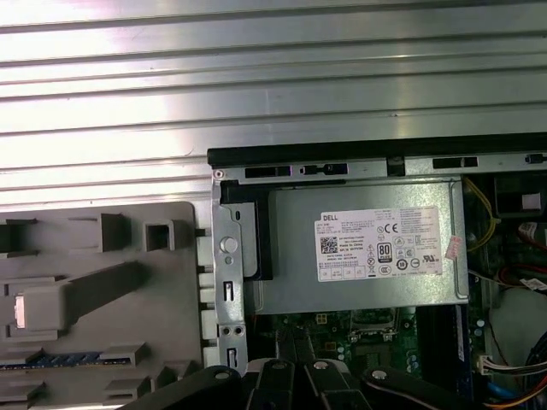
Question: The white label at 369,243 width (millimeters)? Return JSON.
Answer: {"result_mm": 42}

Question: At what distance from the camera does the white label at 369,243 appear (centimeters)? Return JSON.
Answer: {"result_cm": 20.8}

